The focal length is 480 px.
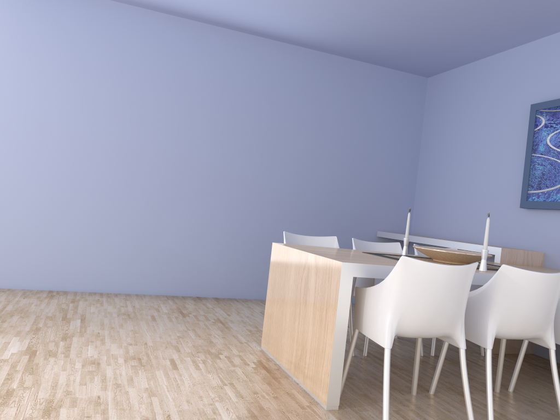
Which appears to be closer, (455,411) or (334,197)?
(455,411)

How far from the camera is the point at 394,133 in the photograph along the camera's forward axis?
5.58 m

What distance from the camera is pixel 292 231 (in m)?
5.17

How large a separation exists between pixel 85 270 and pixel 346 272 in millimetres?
2999

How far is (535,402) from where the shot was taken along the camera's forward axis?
279 centimetres

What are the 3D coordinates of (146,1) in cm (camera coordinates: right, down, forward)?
(-121, -189, 441)

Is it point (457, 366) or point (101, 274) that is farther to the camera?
point (101, 274)

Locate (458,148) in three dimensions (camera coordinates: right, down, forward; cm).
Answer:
(188, -65, 510)

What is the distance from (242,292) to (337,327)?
2.75m

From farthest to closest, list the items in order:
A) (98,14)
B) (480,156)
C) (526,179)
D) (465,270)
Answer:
(480,156) → (98,14) → (526,179) → (465,270)

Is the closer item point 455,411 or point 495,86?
point 455,411

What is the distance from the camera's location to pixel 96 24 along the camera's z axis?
4.43m

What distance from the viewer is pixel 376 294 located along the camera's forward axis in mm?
2320

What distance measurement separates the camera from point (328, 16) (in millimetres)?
4292

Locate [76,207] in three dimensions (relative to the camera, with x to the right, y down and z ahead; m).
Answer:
(-1.86, -0.02, 4.42)

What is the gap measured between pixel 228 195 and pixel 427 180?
2.29 metres

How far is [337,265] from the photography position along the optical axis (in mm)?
2388

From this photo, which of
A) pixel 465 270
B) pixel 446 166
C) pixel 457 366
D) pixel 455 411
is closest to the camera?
pixel 465 270

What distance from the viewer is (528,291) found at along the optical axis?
7.88 ft

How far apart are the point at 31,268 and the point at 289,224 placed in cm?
248

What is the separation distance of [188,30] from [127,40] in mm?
592

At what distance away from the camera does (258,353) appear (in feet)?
10.3

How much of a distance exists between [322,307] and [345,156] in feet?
10.2
